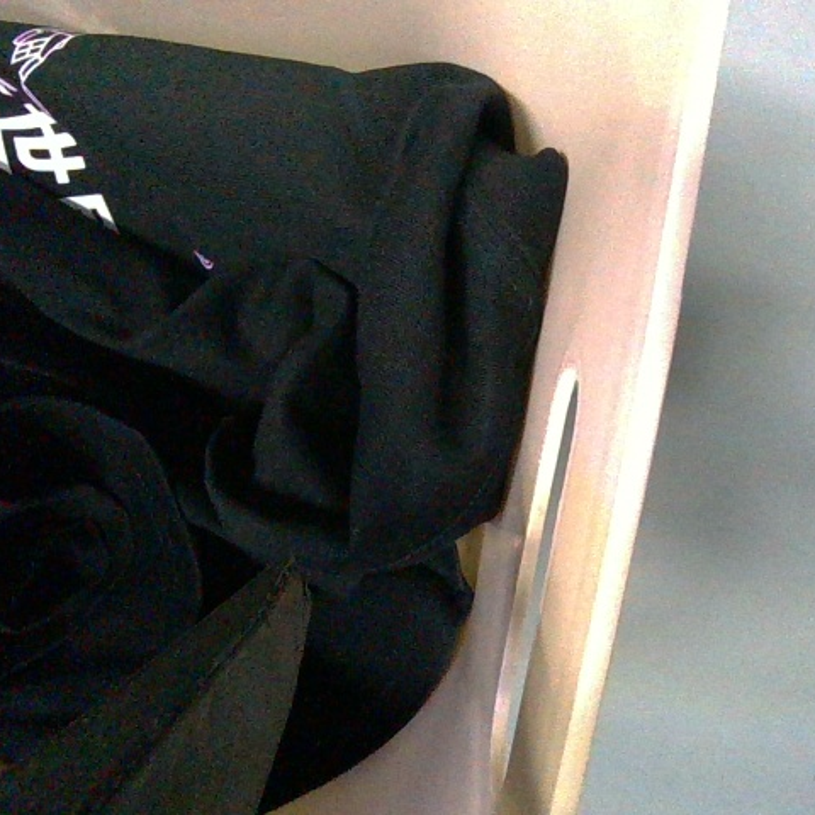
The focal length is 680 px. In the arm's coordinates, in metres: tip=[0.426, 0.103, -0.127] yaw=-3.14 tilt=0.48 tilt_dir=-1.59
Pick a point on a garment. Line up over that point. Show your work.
Garment: at (296, 297)
Going straight down, the gripper lands at: (563, 567)
Error right in the picture ≈ -0.073 m
Error up in the picture ≈ 0.053 m
Picture right, in the arm's axes = (cos(yaw), sin(yaw)) = (cos(-3.14), sin(-3.14)) = (-1.000, -0.002)
Picture up, in the arm's axes = (-sin(yaw), cos(yaw)) = (0.002, -1.000)
Move = error right × picture right + error up × picture up = -0.073 × (-1.000, -0.002) + 0.053 × (0.002, -1.000) = (0.073, -0.053) m
Goal = tip + move = (0.426, 0.103) + (0.073, -0.053) = (0.499, 0.050) m
Length of the move = √(0.073² + (-0.053)²) = 0.090 m
Lined up before moving (within 0.02 m)? 0.090 ≥ 0.02, so no
